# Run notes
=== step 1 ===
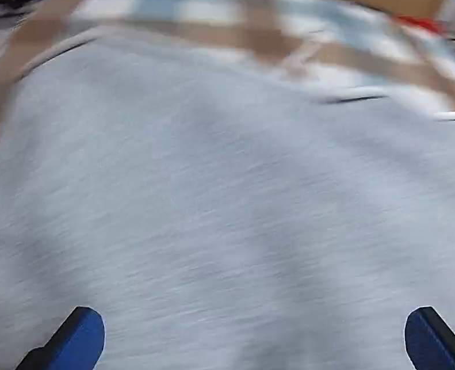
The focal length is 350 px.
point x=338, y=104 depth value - 25.3 centimetres
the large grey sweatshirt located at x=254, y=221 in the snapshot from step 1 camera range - 17.0 centimetres
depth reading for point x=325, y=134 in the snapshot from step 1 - 22.7 centimetres
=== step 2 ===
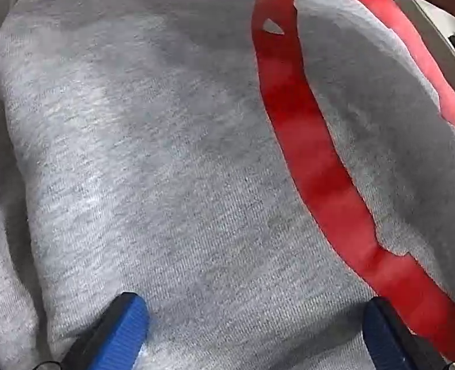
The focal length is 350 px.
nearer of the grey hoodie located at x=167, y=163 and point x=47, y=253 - point x=47, y=253
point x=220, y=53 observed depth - 14.4 centimetres
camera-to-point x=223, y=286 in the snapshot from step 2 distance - 11.0 centimetres
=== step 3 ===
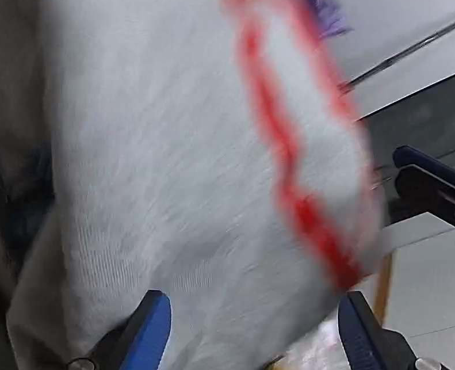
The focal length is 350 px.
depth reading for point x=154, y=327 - 9.2 centimetres
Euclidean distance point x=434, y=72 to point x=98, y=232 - 124.8 centimetres
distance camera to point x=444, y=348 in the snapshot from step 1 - 7.5 centimetres
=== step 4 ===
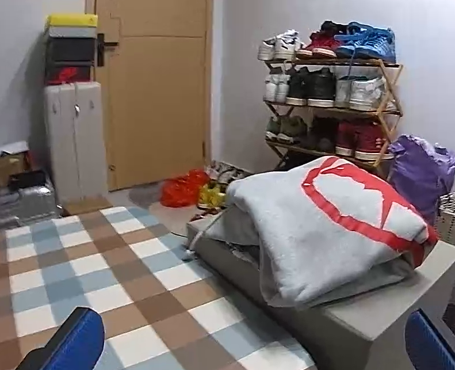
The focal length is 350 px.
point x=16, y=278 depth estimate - 52.3 centimetres
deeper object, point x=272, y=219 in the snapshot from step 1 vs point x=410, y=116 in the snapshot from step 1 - point x=410, y=116 in the snapshot from step 1
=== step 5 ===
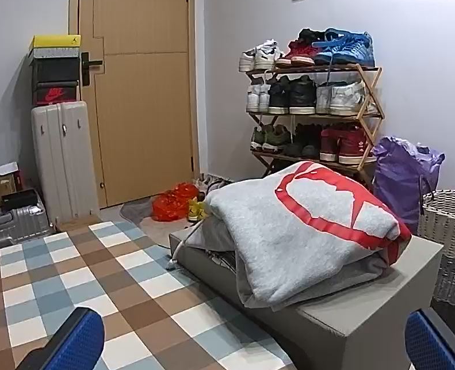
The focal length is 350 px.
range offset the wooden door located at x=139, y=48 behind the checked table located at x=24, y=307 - 157.4 centimetres
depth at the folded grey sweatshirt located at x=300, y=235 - 46.4 centimetres
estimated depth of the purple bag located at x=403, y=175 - 114.8 centimetres
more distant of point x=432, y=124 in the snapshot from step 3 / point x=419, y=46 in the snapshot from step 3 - point x=432, y=124 in the snapshot from step 3
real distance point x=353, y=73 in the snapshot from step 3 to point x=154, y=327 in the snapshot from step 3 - 122.5 centimetres
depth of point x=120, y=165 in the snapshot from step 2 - 11.4 centimetres
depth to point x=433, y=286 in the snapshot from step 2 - 13.0 centimetres
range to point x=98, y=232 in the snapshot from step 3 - 9.1 centimetres
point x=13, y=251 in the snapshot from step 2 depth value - 11.0 centimetres
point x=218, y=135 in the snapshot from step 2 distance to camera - 13.0 centimetres
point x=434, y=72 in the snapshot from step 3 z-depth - 101.9 centimetres
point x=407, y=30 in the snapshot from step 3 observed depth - 98.9 centimetres
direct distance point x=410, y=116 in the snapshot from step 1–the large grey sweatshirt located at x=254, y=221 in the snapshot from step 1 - 19.1 centimetres
